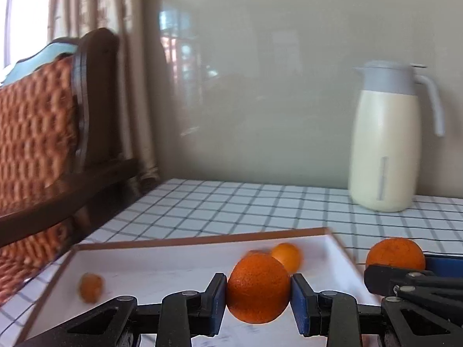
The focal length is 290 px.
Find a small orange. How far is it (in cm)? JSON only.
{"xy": [288, 254], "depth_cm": 34.1}
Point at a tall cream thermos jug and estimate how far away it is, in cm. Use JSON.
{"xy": [386, 131], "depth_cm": 45.9}
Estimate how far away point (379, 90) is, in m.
0.445
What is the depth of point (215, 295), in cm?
11.5
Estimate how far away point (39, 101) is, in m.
0.547
